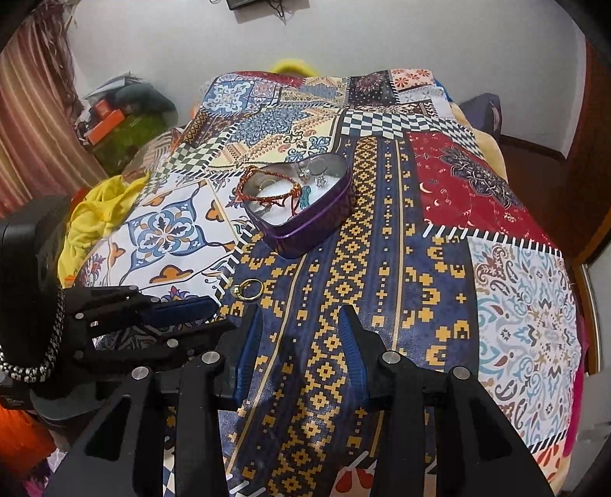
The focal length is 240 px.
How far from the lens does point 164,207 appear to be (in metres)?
0.253

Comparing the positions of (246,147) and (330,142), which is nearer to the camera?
(330,142)

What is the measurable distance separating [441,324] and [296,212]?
0.416 feet

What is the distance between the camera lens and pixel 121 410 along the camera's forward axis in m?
0.044

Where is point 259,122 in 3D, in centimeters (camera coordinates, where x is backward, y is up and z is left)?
(-34.5, 20.4, 7.3)

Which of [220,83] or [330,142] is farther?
[220,83]

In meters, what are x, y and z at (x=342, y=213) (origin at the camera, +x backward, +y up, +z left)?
(-0.191, 0.028, -0.029)

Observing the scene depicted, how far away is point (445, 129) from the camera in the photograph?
0.312 m

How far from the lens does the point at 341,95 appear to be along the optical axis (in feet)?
1.961

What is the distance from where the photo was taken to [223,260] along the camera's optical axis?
207 mm

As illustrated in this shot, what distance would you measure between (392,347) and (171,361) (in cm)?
12.2

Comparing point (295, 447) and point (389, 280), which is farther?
point (389, 280)

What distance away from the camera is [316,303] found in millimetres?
155

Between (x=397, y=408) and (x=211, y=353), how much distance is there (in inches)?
2.57

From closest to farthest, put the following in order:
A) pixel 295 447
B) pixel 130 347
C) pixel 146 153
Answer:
pixel 295 447 < pixel 130 347 < pixel 146 153

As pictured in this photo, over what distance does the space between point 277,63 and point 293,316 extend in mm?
1468

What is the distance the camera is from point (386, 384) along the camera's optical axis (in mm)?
68

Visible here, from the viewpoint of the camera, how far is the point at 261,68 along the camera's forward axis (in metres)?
1.120

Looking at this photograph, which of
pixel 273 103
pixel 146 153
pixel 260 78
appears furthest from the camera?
pixel 146 153

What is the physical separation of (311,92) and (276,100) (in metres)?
0.133

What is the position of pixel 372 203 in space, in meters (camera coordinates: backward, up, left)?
(-0.201, 0.039, -0.058)

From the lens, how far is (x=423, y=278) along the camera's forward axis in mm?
142

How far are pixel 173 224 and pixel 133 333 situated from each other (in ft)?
0.437
